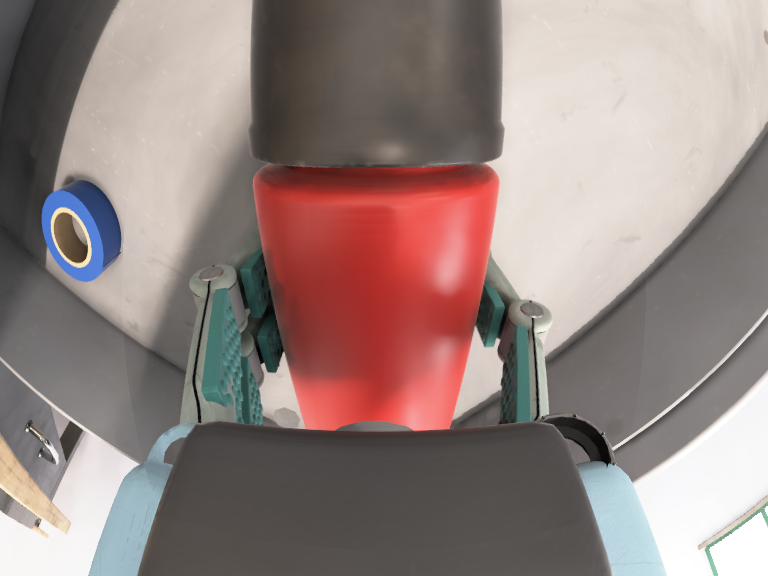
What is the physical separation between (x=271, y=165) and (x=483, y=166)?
6.4 centimetres

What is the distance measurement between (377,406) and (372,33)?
10.1 centimetres

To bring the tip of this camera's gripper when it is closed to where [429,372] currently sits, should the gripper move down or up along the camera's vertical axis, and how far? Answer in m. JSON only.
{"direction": "down", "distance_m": 0.030}

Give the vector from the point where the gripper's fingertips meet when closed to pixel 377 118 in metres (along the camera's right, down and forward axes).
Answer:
(0.002, -0.029, -0.074)

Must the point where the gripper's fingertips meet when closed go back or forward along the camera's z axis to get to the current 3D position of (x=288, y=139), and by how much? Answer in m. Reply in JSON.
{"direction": "back", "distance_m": 0.069}

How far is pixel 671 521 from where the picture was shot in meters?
1.402

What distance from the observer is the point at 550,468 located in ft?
0.062

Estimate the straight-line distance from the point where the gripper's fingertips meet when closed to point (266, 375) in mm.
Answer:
137

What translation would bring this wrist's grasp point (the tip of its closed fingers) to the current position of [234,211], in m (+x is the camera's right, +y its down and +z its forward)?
(-0.074, -0.035, 0.023)

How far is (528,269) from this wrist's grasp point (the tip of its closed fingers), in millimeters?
96

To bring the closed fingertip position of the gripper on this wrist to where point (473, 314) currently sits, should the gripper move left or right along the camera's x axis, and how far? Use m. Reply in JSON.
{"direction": "right", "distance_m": 0.031}

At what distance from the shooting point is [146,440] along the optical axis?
0.539 ft

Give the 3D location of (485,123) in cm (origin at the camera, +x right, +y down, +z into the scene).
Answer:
(2.3, -3.8, 6.8)

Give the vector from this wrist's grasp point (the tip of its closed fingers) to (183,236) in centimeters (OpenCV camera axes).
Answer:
(-10.9, -2.5, 2.9)

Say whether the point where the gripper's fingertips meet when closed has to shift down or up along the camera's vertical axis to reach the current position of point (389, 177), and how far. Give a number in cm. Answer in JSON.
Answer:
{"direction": "up", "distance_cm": 2.1}

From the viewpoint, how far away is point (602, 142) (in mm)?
136

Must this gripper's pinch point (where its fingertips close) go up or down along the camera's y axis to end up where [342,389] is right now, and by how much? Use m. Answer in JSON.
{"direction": "down", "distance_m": 0.036}

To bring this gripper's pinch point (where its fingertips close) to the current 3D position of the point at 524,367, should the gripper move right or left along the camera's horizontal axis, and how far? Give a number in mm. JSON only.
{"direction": "right", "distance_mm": 39}

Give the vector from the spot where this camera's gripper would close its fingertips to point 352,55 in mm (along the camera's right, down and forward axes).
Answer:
(-3, -40, -80)

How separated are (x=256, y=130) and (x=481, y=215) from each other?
0.059 meters
